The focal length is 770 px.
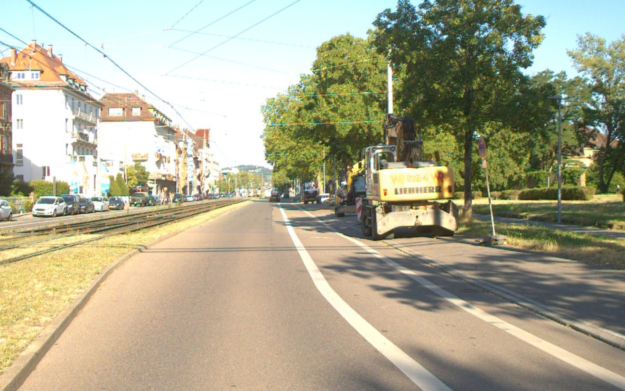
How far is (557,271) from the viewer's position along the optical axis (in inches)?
602

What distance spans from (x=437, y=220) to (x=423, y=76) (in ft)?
24.6

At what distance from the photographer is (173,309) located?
1055 cm

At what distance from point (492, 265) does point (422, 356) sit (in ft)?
32.0

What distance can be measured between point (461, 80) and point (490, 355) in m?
22.8

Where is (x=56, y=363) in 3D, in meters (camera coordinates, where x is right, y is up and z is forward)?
(-2.36, -1.47, 6.94)

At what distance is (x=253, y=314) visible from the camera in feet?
33.5

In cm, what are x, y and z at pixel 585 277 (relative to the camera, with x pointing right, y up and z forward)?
(488, -140, 1402)

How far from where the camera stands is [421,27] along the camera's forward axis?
32.8m

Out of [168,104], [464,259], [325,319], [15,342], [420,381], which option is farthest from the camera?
[168,104]

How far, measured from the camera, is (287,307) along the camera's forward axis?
35.9 ft

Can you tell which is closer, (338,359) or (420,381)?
(420,381)

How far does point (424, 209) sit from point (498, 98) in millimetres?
7408

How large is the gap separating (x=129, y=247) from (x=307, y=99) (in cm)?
5254

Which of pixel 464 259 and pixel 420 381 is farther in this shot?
pixel 464 259

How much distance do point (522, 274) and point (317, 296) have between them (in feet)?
16.6

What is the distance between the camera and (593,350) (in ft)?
27.2

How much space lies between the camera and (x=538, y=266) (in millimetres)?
16247

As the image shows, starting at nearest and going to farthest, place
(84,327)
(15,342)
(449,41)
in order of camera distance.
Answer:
1. (15,342)
2. (84,327)
3. (449,41)

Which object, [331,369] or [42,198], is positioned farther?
[42,198]

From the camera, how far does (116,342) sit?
809 cm

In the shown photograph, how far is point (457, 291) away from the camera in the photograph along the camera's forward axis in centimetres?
1325

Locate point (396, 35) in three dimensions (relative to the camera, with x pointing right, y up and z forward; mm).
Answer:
(3562, 6459, 32792)
